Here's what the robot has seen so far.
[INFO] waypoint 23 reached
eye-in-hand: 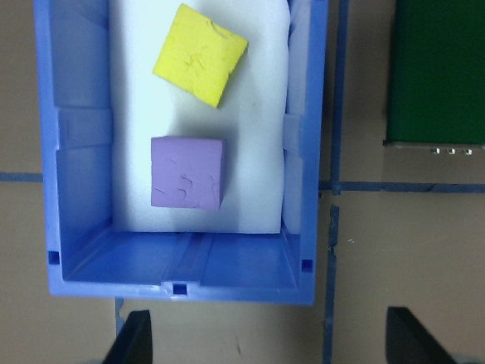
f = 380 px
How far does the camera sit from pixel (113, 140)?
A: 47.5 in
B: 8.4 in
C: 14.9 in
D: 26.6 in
C

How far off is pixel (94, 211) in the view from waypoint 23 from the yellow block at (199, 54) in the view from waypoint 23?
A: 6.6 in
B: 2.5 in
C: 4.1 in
A

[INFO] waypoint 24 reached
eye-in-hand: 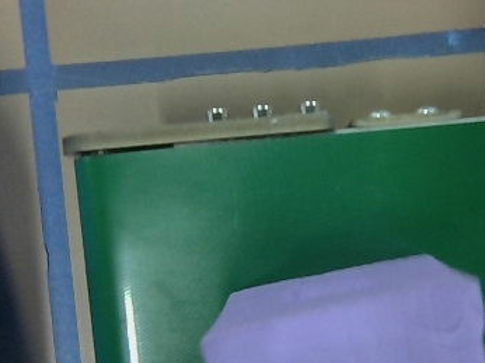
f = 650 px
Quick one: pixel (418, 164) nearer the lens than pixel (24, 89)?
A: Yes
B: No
A

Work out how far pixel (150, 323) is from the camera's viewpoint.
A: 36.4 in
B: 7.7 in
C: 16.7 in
B

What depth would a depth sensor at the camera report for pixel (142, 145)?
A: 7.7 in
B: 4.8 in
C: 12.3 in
A

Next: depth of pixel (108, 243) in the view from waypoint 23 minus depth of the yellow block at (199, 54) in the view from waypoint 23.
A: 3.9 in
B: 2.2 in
B

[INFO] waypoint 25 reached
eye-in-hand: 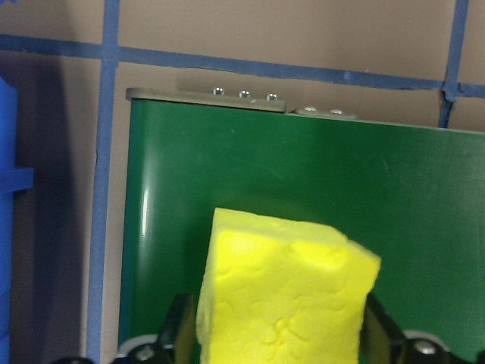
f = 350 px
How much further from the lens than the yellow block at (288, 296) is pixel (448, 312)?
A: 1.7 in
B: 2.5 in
B

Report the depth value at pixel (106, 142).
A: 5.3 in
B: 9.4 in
B

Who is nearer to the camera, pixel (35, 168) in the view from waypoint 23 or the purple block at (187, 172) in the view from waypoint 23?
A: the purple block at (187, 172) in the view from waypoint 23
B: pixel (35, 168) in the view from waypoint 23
A

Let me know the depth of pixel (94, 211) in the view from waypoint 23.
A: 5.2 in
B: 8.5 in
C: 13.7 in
C

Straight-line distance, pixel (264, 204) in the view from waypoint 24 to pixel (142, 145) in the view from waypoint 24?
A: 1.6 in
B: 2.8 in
A

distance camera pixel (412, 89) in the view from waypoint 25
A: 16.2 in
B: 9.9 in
B

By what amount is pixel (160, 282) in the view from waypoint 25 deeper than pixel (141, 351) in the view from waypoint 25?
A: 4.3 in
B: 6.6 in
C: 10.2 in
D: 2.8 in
D

